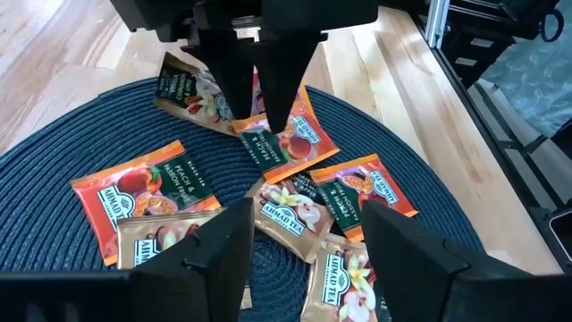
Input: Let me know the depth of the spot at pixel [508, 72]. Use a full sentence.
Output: The spot at pixel [508, 72] sits 202.0 centimetres from the camera.
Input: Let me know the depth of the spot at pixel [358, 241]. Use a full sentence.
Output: The spot at pixel [358, 241] sits 21.5 centimetres from the camera.
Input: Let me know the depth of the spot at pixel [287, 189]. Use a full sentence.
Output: The spot at pixel [287, 189] sits 22.6 centimetres from the camera.
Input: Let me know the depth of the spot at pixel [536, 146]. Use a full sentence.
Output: The spot at pixel [536, 146] sits 170.9 centimetres from the camera.
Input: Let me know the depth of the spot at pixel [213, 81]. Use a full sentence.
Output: The spot at pixel [213, 81] sits 27.6 centimetres from the camera.
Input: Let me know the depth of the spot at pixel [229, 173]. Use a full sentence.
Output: The spot at pixel [229, 173] sits 22.9 centimetres from the camera.
